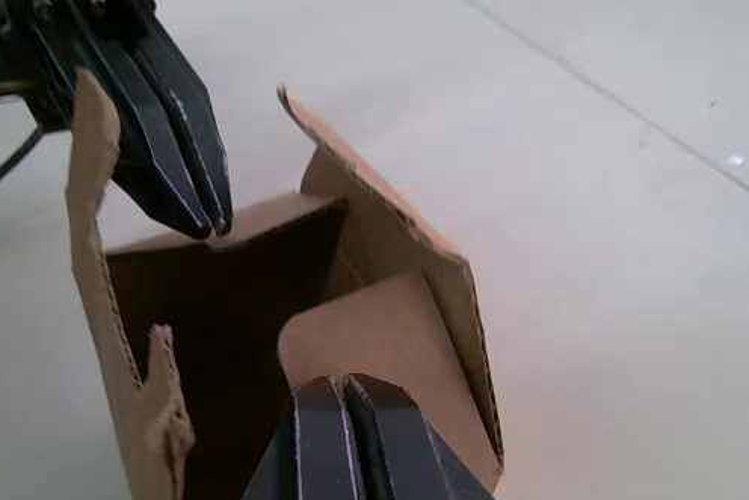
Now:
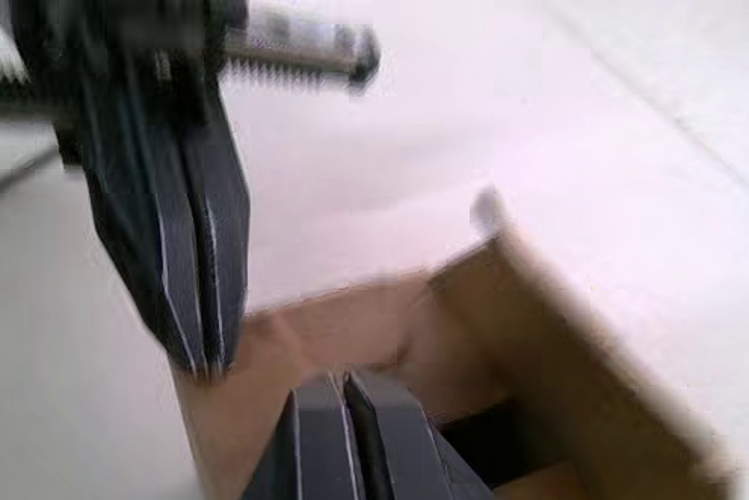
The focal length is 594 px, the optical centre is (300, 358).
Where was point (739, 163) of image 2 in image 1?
[619, 83]
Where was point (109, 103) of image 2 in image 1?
moved
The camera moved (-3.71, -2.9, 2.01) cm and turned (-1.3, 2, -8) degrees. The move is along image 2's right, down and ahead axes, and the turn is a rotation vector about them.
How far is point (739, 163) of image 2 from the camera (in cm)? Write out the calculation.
Same point in image 1: (619, 83)
Lens distortion: too large to triangulate
Estimated depth ≈ 26.4 cm
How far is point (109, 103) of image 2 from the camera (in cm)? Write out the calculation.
Same point in image 1: it moved, so can't triangulate
Estimated depth ≈ 12.7 cm
